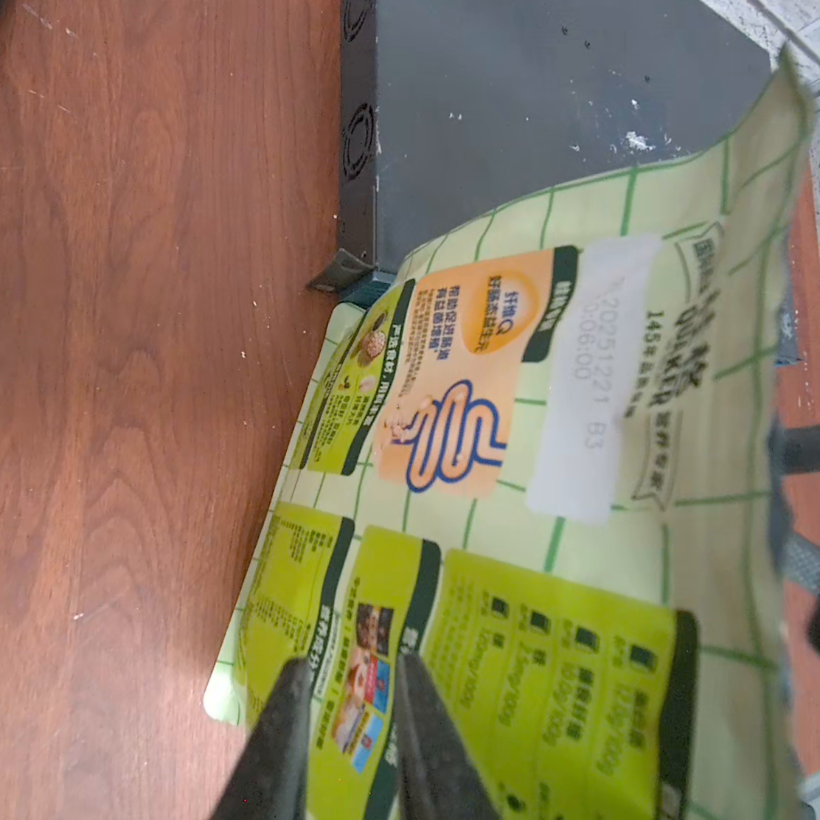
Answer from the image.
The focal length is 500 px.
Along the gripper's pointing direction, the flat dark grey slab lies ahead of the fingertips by 297mm.
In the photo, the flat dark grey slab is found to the right of the gripper.
